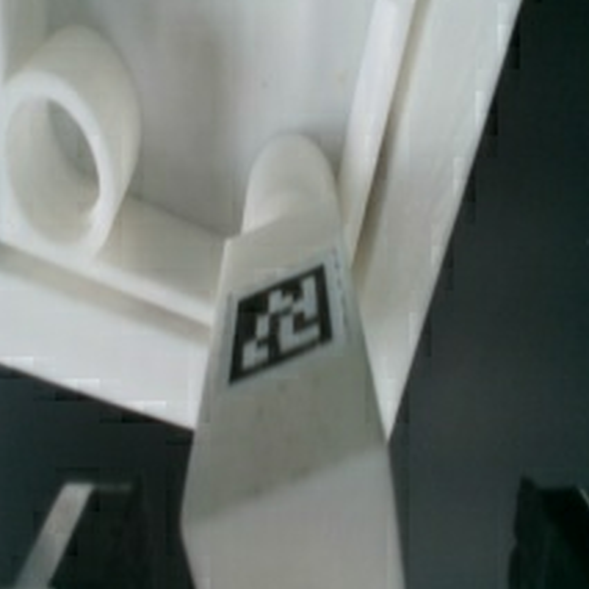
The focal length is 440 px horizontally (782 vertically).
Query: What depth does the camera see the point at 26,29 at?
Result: 123 mm
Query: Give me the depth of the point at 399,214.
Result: 125 mm
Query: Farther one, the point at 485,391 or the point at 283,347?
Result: the point at 485,391
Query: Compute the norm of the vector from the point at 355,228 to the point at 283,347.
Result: 50 mm
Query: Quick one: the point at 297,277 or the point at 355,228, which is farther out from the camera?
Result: the point at 355,228
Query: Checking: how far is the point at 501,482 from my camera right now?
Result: 199 mm
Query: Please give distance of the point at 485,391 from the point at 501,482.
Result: 34 mm
